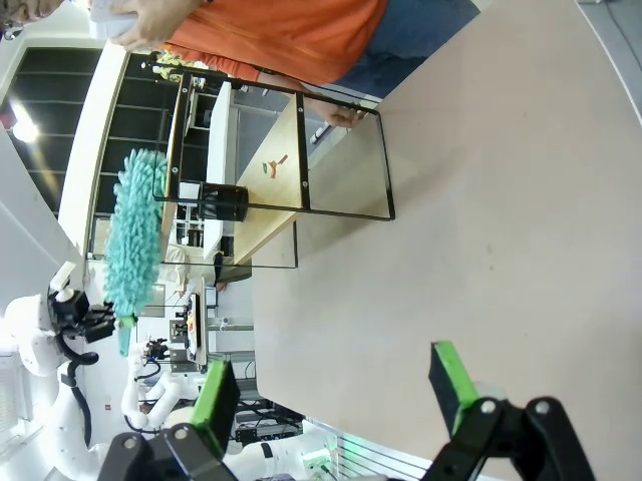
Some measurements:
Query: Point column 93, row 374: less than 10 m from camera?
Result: yes
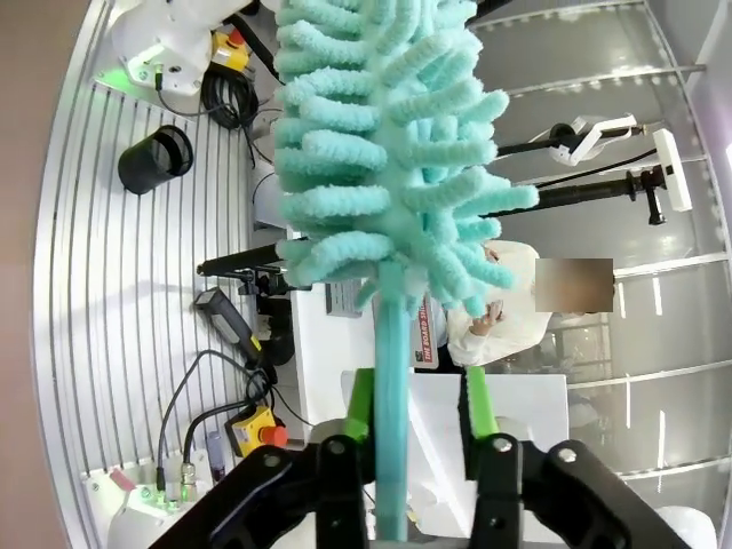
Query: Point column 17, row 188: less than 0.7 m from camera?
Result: yes
